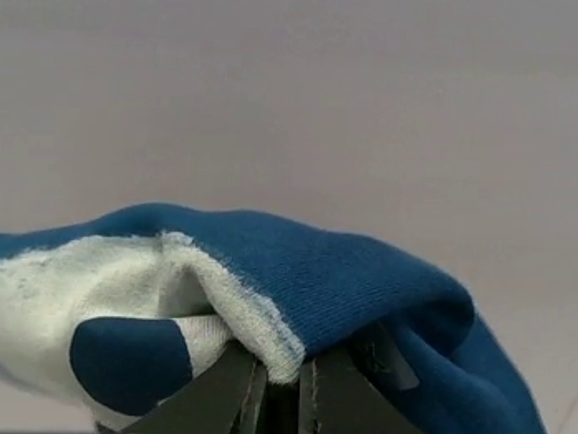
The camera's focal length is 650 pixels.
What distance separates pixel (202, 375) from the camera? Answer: 3.9 inches
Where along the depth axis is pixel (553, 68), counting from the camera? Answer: 16.2 inches
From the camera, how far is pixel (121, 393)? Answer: 4.9 inches
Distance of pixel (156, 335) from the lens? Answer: 4.8 inches
